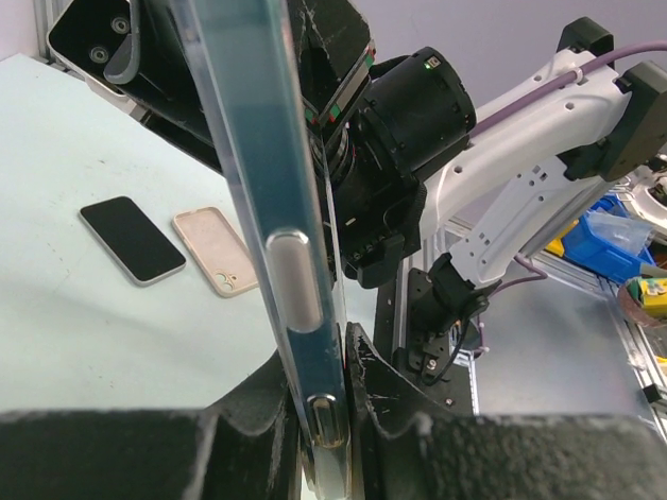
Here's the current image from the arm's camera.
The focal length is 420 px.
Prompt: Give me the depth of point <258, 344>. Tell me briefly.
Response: 52.7 centimeters.

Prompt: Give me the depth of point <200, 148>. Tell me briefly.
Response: 16.8 centimeters.

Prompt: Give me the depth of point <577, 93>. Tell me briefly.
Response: 31.2 centimeters.

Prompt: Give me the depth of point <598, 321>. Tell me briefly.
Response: 87.1 centimeters.

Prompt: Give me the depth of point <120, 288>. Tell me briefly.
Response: 50.0 centimeters.

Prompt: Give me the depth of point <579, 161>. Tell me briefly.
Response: 36.2 centimeters.

